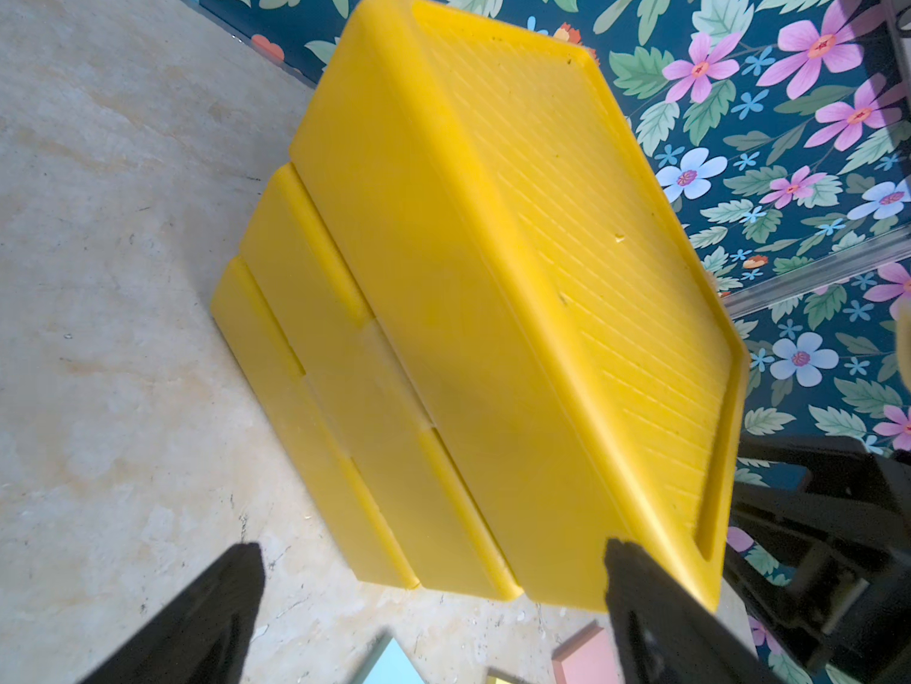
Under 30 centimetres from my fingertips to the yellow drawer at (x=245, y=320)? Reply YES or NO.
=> YES
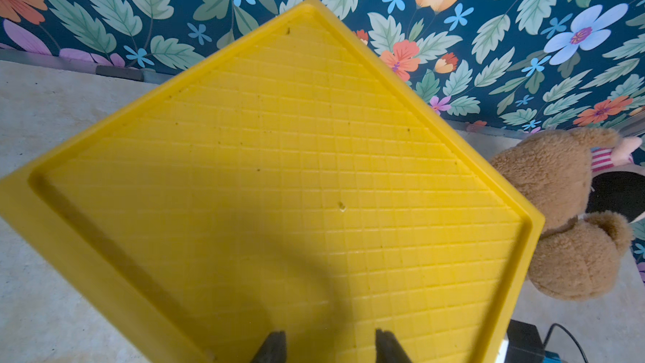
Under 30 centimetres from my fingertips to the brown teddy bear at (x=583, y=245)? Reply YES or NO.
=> NO
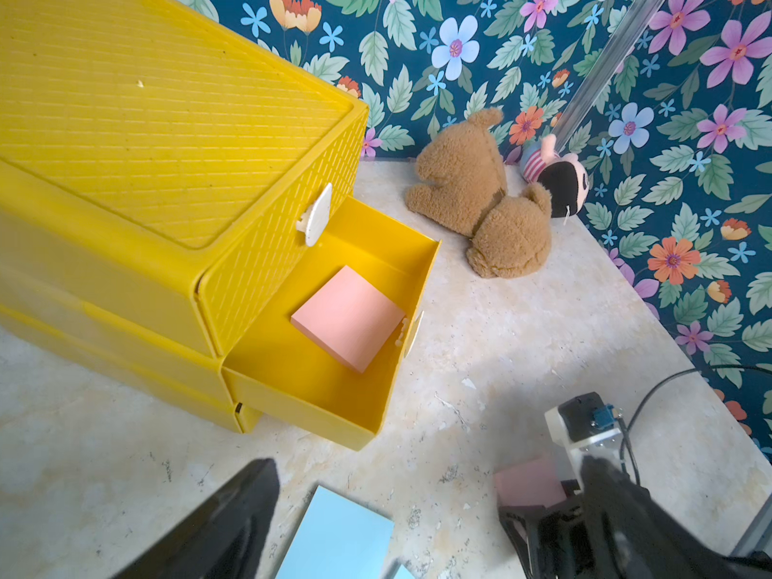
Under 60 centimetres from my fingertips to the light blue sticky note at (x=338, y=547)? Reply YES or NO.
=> YES
